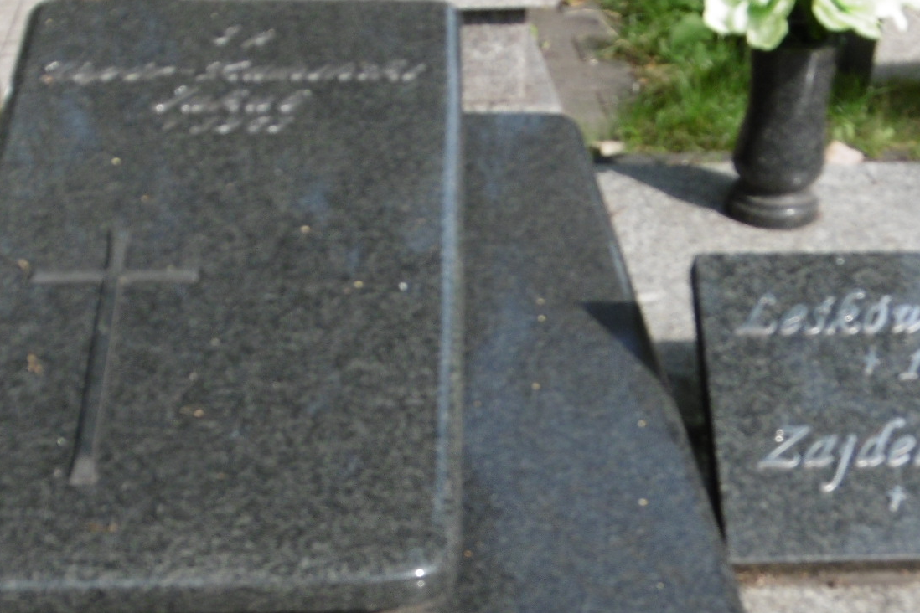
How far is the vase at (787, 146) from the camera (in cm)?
299.6
